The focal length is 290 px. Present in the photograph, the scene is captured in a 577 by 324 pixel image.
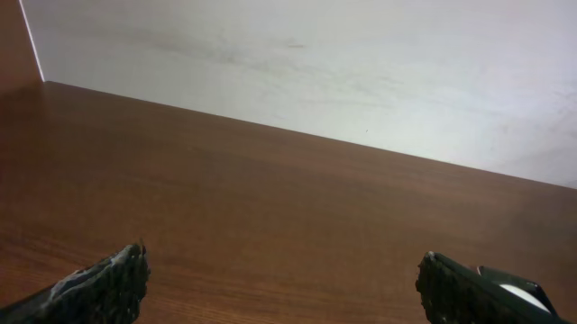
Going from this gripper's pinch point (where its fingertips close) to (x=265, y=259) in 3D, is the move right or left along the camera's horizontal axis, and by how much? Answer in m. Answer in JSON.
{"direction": "left", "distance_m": 0.025}

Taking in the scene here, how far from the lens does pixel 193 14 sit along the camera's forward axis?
21.29 inches

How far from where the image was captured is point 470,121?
0.583 metres

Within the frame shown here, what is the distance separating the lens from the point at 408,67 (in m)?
0.547

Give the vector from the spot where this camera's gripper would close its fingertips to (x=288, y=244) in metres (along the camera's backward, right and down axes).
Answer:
(-0.248, -0.001, 0.062)

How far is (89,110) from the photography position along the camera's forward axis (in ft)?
1.787

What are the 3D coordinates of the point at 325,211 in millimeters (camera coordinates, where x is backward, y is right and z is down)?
(-411, 50, 68)

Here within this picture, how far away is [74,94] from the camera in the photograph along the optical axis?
0.590 m

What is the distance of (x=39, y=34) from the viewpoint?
1.918 ft

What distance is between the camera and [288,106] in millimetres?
604

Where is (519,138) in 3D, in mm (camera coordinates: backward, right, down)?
(-591, 470, -50)

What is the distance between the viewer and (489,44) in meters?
0.517

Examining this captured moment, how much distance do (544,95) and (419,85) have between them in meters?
0.235

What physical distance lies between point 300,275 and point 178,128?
1.227ft

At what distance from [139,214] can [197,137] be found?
0.715ft

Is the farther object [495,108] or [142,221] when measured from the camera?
[495,108]

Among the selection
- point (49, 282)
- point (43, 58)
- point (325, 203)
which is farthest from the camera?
point (43, 58)

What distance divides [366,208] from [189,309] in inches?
10.89

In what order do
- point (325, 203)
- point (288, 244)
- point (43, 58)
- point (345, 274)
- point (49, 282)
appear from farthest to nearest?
1. point (43, 58)
2. point (325, 203)
3. point (288, 244)
4. point (345, 274)
5. point (49, 282)

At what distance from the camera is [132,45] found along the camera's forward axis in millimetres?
576

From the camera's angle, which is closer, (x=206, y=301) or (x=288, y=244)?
(x=206, y=301)

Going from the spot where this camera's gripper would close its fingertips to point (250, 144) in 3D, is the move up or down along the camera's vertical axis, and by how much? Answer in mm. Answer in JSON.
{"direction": "up", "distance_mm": 67}

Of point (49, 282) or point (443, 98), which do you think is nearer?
point (49, 282)

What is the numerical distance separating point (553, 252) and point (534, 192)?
0.211 metres

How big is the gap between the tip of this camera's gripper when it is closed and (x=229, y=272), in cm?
22.3

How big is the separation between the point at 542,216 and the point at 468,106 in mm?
232

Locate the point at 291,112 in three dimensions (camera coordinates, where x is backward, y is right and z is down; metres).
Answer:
(-0.609, 0.005, -0.105)
